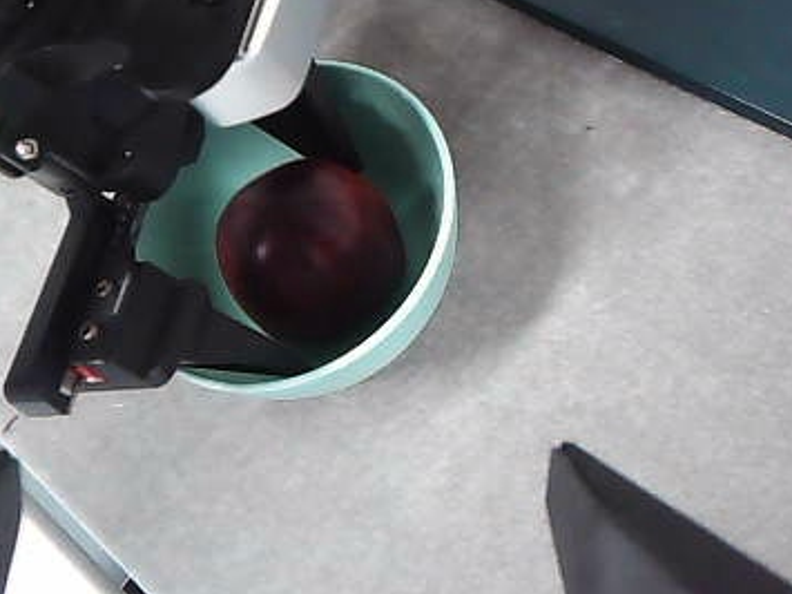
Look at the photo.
Q: How far must you still advance to be level with the green bowl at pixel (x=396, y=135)? Give it in inches. Roughly is fine. Reply in plain English.
A: Still 9in.
Q: If the jaws kept going straight ahead, would they pass within 1.1in of the green bowl?
A: No.
